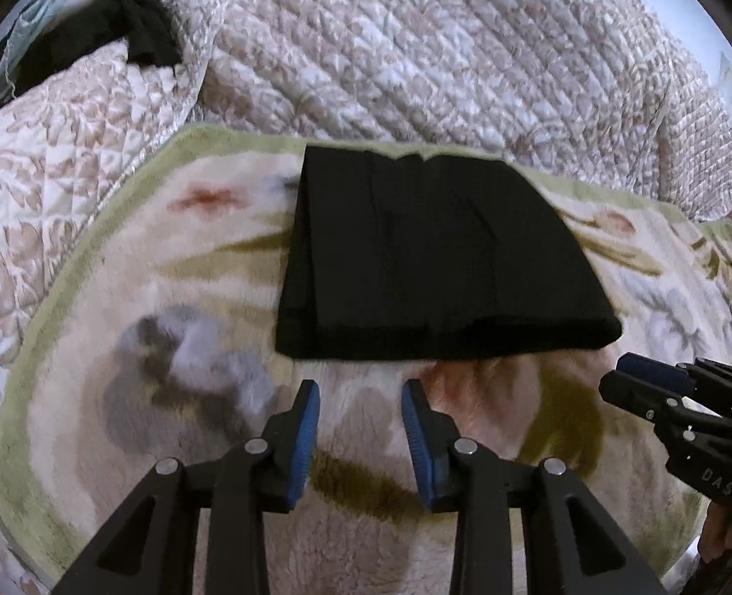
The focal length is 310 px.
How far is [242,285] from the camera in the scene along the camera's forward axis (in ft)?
0.552

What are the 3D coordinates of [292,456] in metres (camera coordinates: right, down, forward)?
(-0.020, 0.042, 0.072)

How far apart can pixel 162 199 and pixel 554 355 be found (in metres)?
0.308

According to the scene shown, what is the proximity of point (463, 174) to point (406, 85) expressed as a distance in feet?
0.665

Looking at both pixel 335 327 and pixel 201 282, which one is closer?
pixel 335 327

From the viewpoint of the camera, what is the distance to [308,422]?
3.62 inches

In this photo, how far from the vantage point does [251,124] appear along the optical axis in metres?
0.343

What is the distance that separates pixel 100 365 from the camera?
0.114 m

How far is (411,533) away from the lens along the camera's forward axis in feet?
0.303

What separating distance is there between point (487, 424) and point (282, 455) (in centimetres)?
10.0

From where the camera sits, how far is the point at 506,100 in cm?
33.7

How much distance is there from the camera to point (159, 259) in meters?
0.167

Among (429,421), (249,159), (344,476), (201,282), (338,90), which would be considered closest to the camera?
(429,421)

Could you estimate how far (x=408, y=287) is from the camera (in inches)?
5.91

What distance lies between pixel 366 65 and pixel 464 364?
1.207 feet

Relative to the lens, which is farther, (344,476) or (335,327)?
(335,327)

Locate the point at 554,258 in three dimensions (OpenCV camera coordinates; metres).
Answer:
(0.121, -0.026, 0.169)

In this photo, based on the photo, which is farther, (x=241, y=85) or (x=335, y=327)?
(x=241, y=85)

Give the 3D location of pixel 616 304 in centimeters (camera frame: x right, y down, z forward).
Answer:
(21.4, 0.4, 19.6)

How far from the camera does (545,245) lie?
175 mm

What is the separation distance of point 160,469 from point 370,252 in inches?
5.49

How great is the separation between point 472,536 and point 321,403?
10.0cm

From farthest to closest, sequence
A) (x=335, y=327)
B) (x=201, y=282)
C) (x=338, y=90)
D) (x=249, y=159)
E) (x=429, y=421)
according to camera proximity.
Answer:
(x=338, y=90)
(x=249, y=159)
(x=201, y=282)
(x=335, y=327)
(x=429, y=421)
